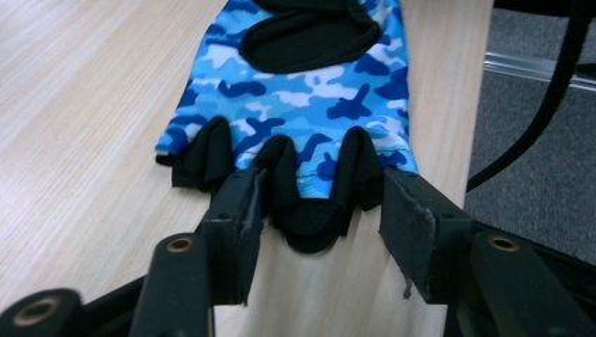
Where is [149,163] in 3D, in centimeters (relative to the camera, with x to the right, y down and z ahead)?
(-6.3, -0.2, 12.9)

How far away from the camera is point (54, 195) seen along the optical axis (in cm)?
12.4

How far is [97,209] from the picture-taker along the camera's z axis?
120mm

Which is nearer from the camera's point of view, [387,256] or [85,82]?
[387,256]

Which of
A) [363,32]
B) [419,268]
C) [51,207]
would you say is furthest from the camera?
[363,32]

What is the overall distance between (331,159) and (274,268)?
4.3 centimetres

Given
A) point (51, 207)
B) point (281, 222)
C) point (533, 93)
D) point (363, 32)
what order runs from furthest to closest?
1. point (533, 93)
2. point (363, 32)
3. point (51, 207)
4. point (281, 222)

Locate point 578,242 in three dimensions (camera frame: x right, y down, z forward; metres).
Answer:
(0.686, 0.180, 0.742)

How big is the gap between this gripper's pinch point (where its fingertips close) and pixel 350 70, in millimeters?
59

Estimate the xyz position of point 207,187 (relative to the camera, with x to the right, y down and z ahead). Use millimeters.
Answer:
(-32, 7, 108)

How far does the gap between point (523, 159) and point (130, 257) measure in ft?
3.337

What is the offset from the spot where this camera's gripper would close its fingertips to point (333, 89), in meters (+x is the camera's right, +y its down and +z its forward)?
(0.006, -0.043, 0.021)

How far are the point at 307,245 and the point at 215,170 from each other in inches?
1.61

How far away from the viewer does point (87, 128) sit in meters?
0.139

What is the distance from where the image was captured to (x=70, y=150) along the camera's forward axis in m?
0.134

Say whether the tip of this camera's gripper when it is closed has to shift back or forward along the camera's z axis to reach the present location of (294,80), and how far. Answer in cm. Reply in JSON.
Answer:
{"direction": "forward", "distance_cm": 2.4}

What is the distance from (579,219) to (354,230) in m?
0.961

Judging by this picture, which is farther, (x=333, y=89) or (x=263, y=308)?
(x=333, y=89)

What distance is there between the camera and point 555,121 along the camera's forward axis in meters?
0.906

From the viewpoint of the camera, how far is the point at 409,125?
0.438 ft

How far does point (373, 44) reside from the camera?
5.65 inches

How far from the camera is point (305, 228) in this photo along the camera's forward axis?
101mm

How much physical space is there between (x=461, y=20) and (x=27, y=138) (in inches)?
8.78

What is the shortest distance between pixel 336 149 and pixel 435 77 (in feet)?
0.248

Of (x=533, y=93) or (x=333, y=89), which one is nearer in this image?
(x=333, y=89)

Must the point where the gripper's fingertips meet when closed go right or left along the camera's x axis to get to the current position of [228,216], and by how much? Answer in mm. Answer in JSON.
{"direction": "left", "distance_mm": 25}

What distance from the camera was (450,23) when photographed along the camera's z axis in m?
0.162
